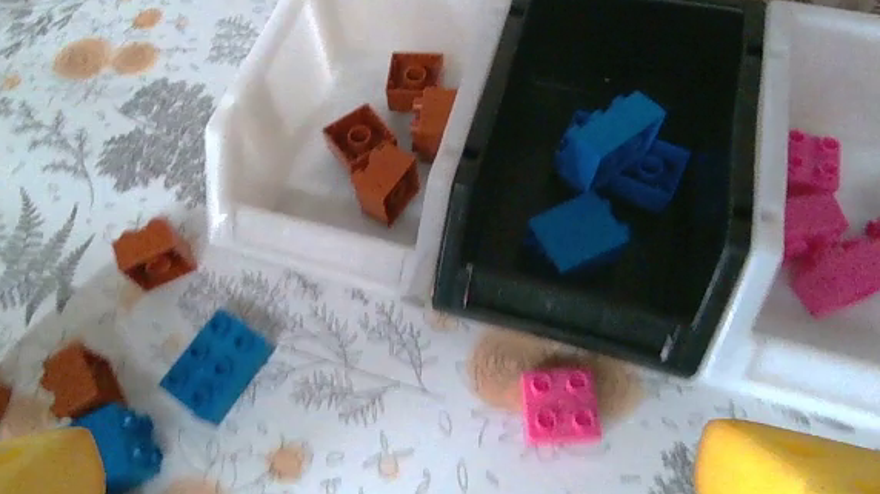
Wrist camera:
(1) Suppose the arm on whichever side of the frame is closer handles the blue brick located at (219, 365). Is that the right-side arm?
Solution: no
(2) Would light from a torch held at the pink square brick located at (560, 396) have to travel left or right across the picture to reach the blue brick located at (219, 365)?
Solution: left
(3) If the camera pans left, does the pink lego located at (813, 156) leave the frame earlier or later than whatever is at the centre right now?
Solution: earlier
(4) If the gripper visits the pink square brick located at (560, 396) and then comes home, is the outward part of the trip rightward as seen from the wrist camera?
Solution: yes
